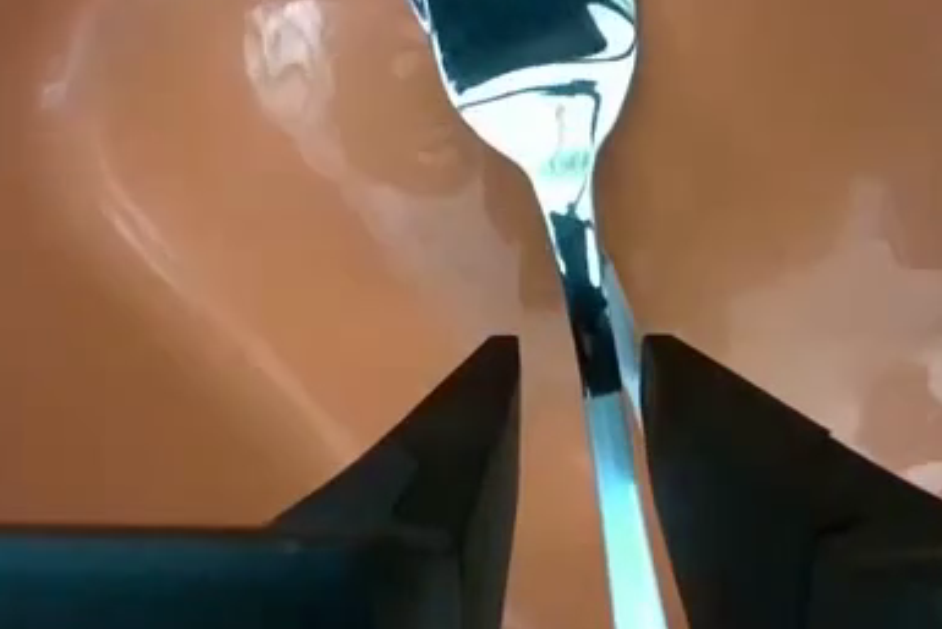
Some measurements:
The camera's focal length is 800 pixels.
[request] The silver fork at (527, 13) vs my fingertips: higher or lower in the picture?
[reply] higher
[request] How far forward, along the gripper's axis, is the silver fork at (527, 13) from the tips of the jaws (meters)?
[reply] 0.010 meters
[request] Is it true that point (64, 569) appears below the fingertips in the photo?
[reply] yes
